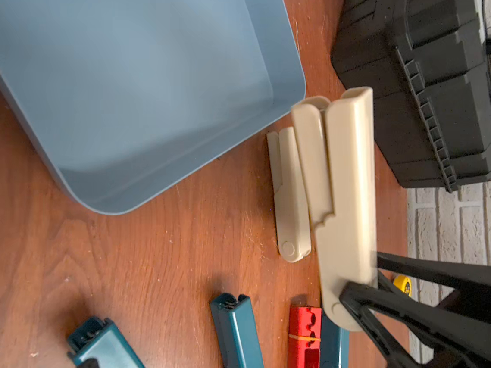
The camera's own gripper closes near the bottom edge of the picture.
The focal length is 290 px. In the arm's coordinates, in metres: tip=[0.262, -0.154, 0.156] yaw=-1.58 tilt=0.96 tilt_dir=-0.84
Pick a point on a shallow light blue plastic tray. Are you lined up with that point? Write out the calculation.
Shallow light blue plastic tray: pixel (130, 34)
Spot straight below the gripper: (90, 298)
Error right in the picture ≈ 0.017 m
Error up in the picture ≈ 0.185 m
Picture right, in the arm's axes = (cos(yaw), sin(yaw)) = (cos(-1.58), sin(-1.58)) = (-0.009, -1.000)
Picture up, in the arm's axes = (-sin(yaw), cos(yaw)) = (1.000, -0.009)
Move = error right · picture right + error up · picture up = 0.017 · (-0.009, -1.000) + 0.185 · (1.000, -0.009) = (0.185, -0.019) m
Goal = tip + move = (0.262, -0.154) + (0.185, -0.019) = (0.447, -0.173) m
Distance to move = √(0.185² + (-0.019)²) = 0.186 m
Lined up (within 0.02 m)? 0.186 ≥ 0.02, so no
